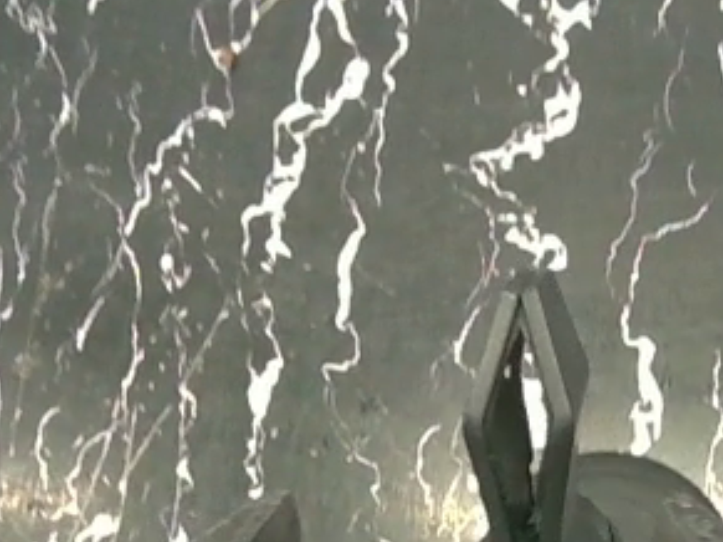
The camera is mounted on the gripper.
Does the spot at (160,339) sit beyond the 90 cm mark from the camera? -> No.
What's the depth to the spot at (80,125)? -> About 54.2 cm.
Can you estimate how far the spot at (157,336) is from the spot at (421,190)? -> About 14.7 cm.
